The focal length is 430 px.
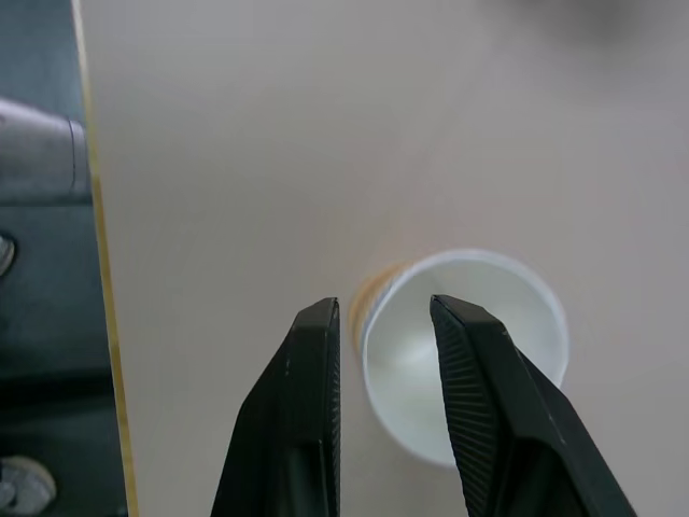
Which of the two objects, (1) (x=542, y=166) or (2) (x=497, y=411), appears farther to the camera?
(1) (x=542, y=166)

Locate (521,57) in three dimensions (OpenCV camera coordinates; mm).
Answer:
(106, -117, 245)

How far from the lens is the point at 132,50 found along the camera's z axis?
0.222 meters

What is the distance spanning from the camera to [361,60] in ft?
0.770

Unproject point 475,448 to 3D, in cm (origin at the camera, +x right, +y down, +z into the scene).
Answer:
(2.3, 3.2, 7.2)

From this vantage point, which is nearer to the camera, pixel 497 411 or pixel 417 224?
pixel 497 411

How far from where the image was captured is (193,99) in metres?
0.228

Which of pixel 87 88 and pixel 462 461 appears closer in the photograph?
pixel 462 461

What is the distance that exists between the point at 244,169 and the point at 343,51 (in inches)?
3.36

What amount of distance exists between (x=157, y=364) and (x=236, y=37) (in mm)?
184

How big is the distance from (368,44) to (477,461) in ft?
0.732

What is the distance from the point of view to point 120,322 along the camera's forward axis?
0.742ft

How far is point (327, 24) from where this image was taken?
0.232 meters

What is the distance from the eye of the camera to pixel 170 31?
0.224 meters

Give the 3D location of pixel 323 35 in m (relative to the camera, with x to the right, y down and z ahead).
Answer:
(-0.009, -0.123, 0.233)

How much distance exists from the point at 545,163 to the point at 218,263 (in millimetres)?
201

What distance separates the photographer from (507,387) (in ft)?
0.215

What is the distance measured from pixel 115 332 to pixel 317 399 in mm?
198

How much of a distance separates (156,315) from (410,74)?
0.193 meters

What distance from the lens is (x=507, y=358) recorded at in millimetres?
70

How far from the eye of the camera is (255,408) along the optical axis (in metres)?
0.067
